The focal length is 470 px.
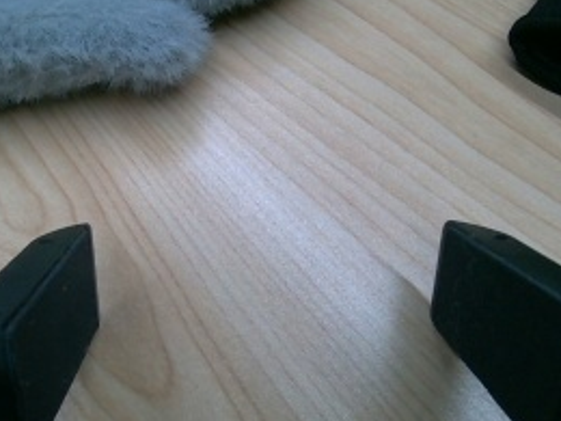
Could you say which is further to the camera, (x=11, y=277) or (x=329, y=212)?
(x=329, y=212)

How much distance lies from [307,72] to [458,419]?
9.9cm

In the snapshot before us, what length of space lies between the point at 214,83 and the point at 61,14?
4.5 cm

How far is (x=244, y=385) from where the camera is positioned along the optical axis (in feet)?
0.315

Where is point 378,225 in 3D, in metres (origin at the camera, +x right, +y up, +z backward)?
(0.024, -0.004, -0.119)

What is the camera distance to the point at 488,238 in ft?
0.276

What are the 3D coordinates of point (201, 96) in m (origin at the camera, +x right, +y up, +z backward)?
(-0.023, 0.033, -0.134)

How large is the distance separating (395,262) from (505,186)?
0.039 m

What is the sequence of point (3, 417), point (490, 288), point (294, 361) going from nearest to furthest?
point (3, 417) < point (490, 288) < point (294, 361)

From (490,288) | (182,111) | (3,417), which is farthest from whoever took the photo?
(182,111)

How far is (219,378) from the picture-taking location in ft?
0.315

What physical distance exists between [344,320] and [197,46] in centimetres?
7.8

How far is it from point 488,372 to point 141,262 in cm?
7.3

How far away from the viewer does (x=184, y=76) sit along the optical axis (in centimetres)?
13.7

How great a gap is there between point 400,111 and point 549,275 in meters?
0.077

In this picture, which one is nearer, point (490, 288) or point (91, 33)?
point (490, 288)

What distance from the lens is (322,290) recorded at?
108 mm

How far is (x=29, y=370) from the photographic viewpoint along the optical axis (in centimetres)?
5.9

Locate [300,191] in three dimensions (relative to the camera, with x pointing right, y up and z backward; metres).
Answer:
(0.005, 0.005, -0.121)

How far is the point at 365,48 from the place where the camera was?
150 mm

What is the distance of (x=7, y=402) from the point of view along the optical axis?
0.185ft

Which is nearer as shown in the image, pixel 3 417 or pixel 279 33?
pixel 3 417

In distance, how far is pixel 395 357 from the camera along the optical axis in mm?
103
